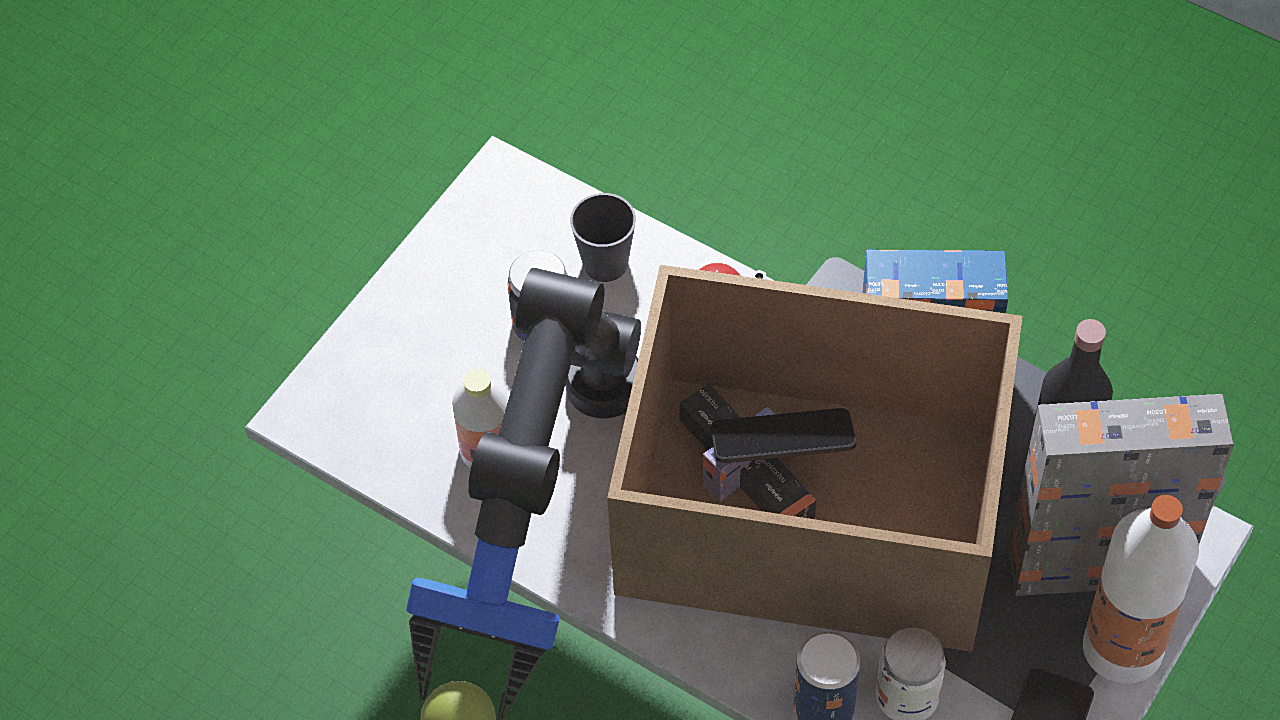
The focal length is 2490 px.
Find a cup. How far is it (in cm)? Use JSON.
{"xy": [603, 234], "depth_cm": 301.7}
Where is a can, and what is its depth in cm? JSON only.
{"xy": [826, 678], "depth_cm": 258.3}
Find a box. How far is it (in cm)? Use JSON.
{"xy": [1110, 481], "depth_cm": 255.5}
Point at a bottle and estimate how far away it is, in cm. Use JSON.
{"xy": [477, 410], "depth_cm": 277.2}
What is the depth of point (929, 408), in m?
2.869
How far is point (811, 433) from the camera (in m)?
2.768
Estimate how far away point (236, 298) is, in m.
3.851
